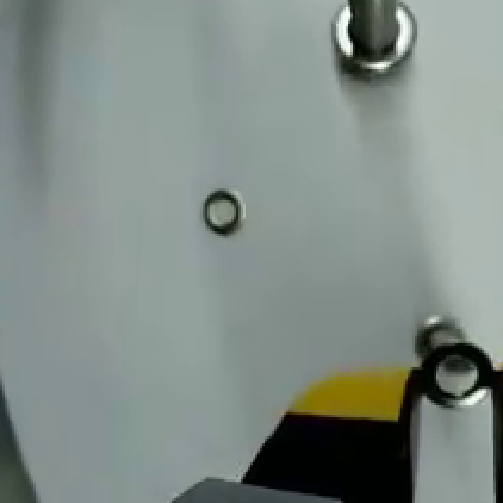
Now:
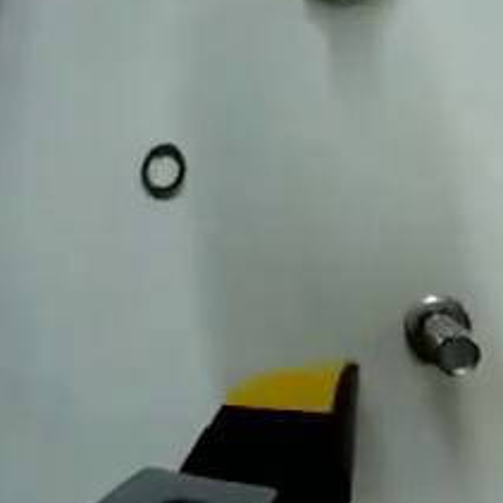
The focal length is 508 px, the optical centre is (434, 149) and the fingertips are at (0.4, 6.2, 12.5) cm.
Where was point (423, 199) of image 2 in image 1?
[431, 245]
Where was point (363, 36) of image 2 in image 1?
[385, 108]
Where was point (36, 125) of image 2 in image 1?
[97, 164]
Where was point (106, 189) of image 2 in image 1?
[167, 226]
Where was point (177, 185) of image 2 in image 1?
[234, 224]
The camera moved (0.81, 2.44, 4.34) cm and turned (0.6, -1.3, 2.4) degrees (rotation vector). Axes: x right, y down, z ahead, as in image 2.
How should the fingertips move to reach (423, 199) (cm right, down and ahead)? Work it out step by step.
Match in image 1: (431, 245)
Lens distortion: small
Corrected for the turn = (431, 245) rotated by (-0.6, 1.3, -2.4) degrees = (447, 250)
Shift in y = 250 - 199 = 51 px
Pixels from centre = 250 - 149 = 101 px
Depth = (focal length · move down - pixels from centre · move ahead) / shift = (508 · 2.44 - 101 · 4.34) / 51 = (1239.52 - 438.34) / 51 = 801.18 / 51 = 15.7 cm
Right of the camera = (x - centre x) · depth / focal length = (423 - 434) · 15.7 / 508 = -0.3 cm
Down from the camera = (y - centre y) · depth / focal length = (199 - 149) · 15.7 / 508 = 1.5 cm
Offset = (right, down, depth) - fingertips = (-0.3, 1.5, 15.7) - (0.4, 6.2, 12.5) = (-0.7, -4.7, 3.2) cm
Would closing now pinch that exact spot? no
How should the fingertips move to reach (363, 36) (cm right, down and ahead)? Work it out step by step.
Match in image 1: (385, 108)
Lens distortion: small
Corrected for the turn = (385, 108) rotated by (-0.6, 1.3, -2.4) degrees = (395, 115)
Shift in y = 115 - 36 = 79 px
Pixels from centre = 115 - 149 = -34 px
Depth = (focal length · move down - pixels from centre · move ahead) / shift = (508 · 2.44 - (-34) · 4.34) / 79 = (1239.52 - (-147.56)) / 79 = 1387.08 / 79 = 17.6 cm
Right of the camera = (x - centre x) · depth / focal length = (363 - 434) · 17.6 / 508 = -2.5 cm
Down from the camera = (y - centre y) · depth / focal length = (36 - 149) · 17.6 / 508 = -3.9 cm
Offset = (right, down, depth) - fingertips = (-2.5, -3.9, 17.6) - (0.4, 6.2, 12.5) = (-2.9, -10.1, 5.1) cm
Would closing now pinch that exact spot? no
